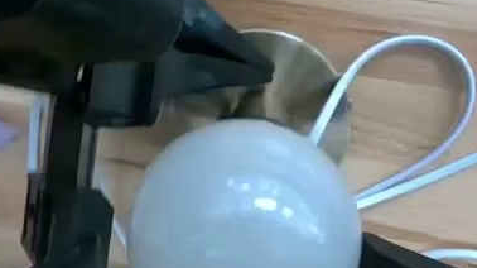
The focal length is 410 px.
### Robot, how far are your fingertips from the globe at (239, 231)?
0.8 in

